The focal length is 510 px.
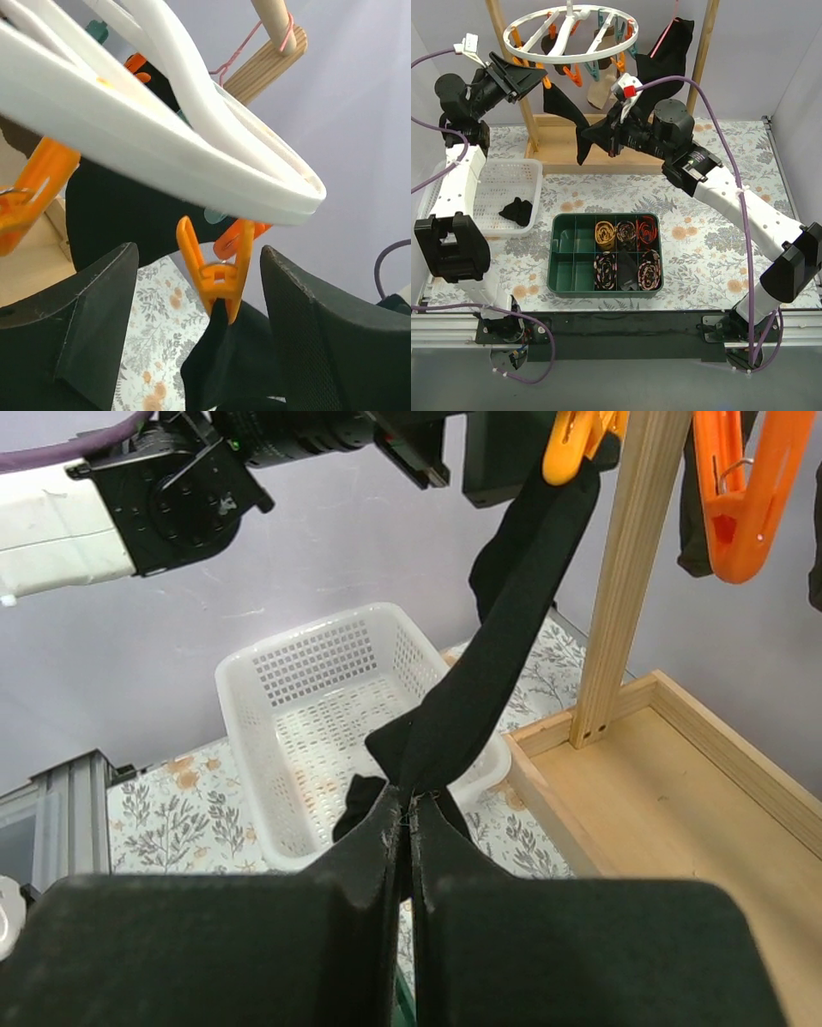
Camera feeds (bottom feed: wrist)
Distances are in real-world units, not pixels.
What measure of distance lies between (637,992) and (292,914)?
0.85 inches

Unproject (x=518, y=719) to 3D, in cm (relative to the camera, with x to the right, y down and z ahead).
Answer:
(14.6, -0.7, 68.1)

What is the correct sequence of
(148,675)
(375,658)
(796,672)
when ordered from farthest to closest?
(375,658), (148,675), (796,672)

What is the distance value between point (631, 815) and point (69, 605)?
67.9cm

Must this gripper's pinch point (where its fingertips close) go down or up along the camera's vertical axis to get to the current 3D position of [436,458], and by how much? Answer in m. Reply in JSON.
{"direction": "up", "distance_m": 0.144}

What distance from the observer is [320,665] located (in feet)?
2.37

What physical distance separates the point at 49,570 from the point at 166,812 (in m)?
0.46

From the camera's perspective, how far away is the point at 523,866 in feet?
1.78

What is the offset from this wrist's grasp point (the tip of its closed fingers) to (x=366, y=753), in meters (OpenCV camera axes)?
(-0.057, 0.018, 0.514)

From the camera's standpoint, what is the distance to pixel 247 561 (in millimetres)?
620

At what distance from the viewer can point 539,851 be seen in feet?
1.81

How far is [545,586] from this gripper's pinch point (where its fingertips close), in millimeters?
76

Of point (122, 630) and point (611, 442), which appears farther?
point (122, 630)

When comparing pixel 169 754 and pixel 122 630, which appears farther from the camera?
pixel 169 754

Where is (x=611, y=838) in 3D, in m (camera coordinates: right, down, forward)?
(0.216, 0.124, 0.545)

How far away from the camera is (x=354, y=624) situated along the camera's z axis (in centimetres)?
71.2

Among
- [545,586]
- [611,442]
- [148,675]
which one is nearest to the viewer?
[545,586]

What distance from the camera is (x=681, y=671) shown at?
65.0 centimetres

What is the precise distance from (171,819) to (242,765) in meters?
0.17

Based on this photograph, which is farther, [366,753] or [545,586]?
[366,753]

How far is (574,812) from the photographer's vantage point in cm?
57.1

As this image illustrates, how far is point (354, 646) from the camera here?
0.73 meters

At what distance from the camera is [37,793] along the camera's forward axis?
692mm

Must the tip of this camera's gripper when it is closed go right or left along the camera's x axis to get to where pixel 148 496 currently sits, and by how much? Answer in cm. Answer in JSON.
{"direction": "left", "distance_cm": 12.8}

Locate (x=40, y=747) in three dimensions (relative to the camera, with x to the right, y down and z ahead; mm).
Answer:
(-500, 31, 672)

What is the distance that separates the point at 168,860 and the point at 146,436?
1.599 feet

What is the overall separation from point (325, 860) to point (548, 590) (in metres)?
0.11
